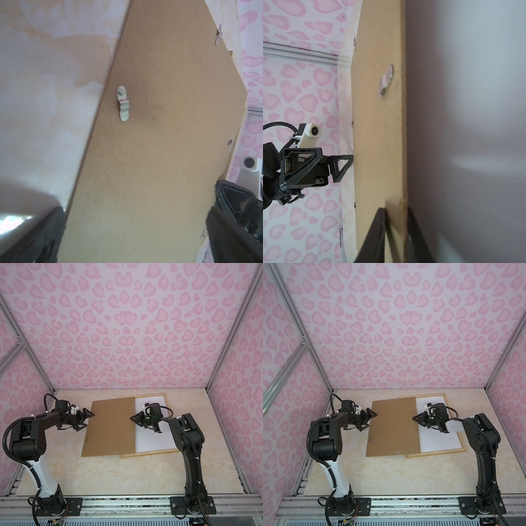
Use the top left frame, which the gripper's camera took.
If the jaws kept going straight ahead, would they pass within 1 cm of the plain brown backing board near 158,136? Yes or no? no
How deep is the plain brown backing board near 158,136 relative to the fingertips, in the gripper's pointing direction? approximately 2.9 in
